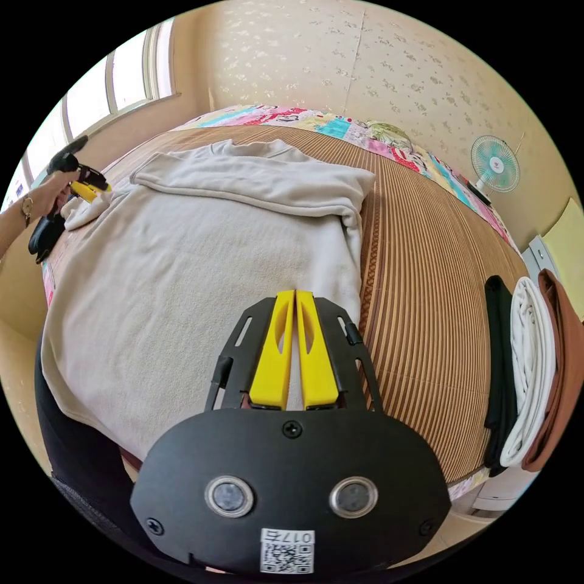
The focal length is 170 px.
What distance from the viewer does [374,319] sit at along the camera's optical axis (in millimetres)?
169

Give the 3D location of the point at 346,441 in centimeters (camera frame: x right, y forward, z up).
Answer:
(1.6, 4.0, -4.4)

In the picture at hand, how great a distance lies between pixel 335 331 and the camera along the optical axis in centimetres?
8.6

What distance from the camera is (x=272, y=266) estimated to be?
0.581 feet

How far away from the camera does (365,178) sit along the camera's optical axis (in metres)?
0.226

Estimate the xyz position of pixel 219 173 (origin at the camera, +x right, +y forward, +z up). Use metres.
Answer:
(-0.122, 0.222, 0.207)

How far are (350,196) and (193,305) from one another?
242 millimetres

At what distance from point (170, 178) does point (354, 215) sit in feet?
1.074

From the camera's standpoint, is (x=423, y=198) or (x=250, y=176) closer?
(x=250, y=176)

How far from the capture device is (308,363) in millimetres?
73

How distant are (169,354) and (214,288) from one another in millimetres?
77

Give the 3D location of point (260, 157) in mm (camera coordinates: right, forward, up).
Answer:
(-58, 238, 251)

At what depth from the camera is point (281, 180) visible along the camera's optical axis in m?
0.214

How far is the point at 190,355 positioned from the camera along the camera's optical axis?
0.426ft

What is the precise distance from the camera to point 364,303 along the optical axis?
0.177 metres

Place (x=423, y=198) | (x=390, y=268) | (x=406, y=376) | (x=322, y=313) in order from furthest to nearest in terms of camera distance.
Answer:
(x=423, y=198) → (x=390, y=268) → (x=406, y=376) → (x=322, y=313)

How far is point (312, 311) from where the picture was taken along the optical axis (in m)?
0.099

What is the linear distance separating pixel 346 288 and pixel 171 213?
0.858 feet

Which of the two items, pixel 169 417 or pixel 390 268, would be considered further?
pixel 390 268

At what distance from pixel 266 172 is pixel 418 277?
277 millimetres

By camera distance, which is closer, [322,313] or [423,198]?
[322,313]

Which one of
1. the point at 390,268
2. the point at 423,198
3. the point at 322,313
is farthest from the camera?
the point at 423,198

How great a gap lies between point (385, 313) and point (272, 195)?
0.205 m
